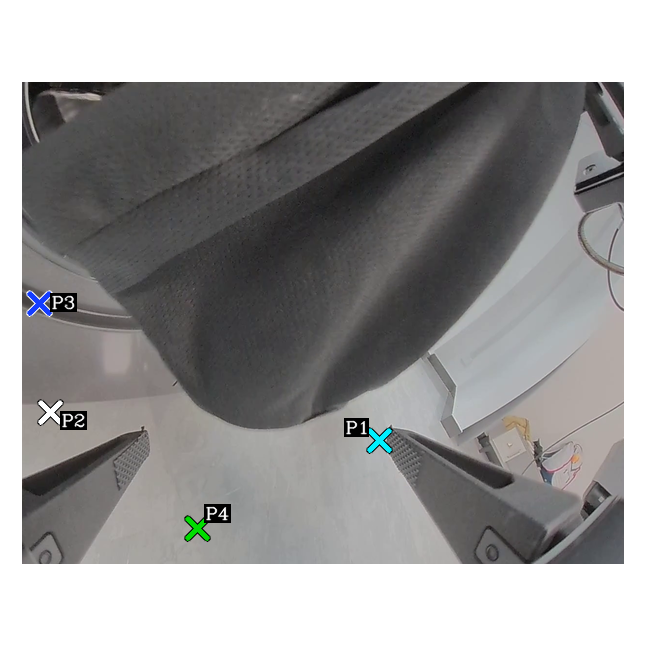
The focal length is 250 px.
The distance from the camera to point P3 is 13.1 cm.
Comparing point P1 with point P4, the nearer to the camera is point P4.
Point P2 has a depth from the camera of 23.8 cm.
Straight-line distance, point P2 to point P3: 26.0 cm.
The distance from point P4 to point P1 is 76.2 cm.
